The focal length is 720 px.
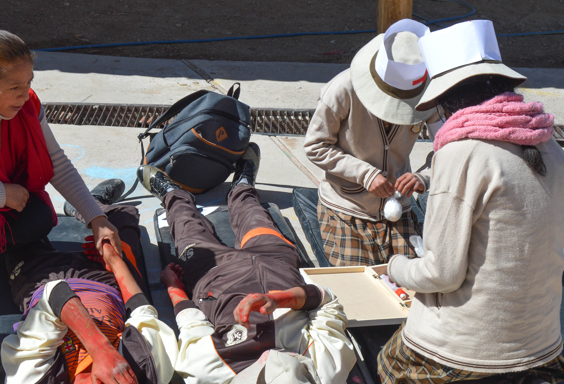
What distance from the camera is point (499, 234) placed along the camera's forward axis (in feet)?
7.01

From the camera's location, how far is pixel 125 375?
2.30m

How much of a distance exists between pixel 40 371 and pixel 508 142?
1.65m

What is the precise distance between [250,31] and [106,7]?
5.59 ft

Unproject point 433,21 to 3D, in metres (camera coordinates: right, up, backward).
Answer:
(1.59, 1.79, -7.57)

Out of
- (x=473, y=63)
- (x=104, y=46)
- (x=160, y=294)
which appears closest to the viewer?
(x=473, y=63)

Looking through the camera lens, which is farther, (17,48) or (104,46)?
(104,46)

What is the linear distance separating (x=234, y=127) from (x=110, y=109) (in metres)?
1.70

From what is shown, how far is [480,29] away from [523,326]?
94 centimetres

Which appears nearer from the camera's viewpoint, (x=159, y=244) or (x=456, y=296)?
(x=456, y=296)

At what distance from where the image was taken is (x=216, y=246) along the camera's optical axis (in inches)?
125

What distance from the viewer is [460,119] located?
2103 millimetres

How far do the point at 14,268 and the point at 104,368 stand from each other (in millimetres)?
850

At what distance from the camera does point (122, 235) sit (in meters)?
3.24

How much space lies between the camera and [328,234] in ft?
11.3

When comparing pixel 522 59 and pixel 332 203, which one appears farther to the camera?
pixel 522 59

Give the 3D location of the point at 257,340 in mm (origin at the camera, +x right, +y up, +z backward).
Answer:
(-88, -521, -2494)

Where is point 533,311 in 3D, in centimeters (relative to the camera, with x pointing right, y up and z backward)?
(79, -38, -227)

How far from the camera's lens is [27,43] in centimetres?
710

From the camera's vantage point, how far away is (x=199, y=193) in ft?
13.1

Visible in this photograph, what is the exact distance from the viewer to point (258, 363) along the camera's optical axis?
2324 mm

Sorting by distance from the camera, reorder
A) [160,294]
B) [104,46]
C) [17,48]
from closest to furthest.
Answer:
[17,48] → [160,294] → [104,46]

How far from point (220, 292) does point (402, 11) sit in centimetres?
471
